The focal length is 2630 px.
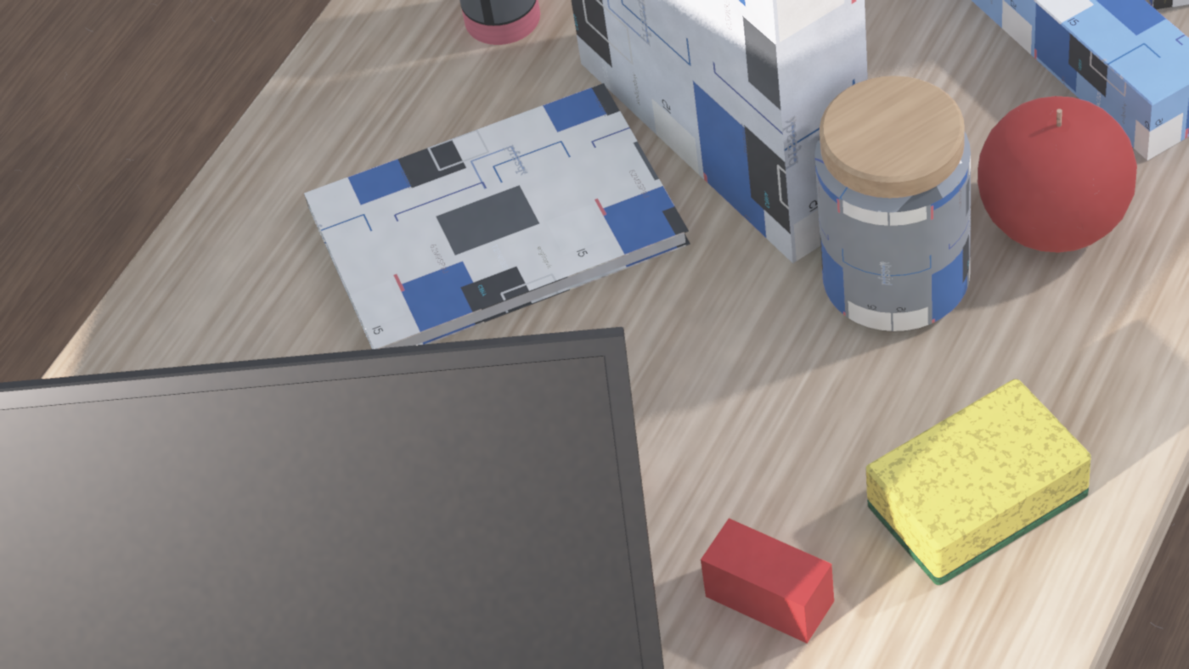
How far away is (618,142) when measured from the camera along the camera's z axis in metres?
1.392

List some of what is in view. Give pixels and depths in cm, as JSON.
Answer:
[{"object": "book", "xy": [495, 220], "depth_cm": 136.8}, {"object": "sponge", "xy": [977, 480], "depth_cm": 120.8}]

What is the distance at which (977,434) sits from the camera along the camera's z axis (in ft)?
4.015

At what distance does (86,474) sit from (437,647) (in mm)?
168

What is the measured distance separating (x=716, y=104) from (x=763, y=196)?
0.053 m

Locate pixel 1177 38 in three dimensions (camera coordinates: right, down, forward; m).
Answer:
(0.300, -0.152, 1.351)

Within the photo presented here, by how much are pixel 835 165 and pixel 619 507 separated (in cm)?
22.5

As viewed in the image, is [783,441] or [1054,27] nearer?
[783,441]

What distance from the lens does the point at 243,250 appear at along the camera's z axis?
1.389m

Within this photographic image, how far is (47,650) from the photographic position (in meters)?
1.139

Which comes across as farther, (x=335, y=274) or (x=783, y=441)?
(x=335, y=274)

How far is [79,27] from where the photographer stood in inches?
96.82

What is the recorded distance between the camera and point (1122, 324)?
1.296 metres

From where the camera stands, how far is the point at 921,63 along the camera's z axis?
1419 millimetres

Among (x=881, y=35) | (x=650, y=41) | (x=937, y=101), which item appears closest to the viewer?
(x=937, y=101)

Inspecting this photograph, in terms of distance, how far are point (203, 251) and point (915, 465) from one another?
0.410 m

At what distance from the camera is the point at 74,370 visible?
53.17 inches

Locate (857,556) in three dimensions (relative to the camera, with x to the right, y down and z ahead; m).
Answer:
(0.123, 0.104, 1.229)
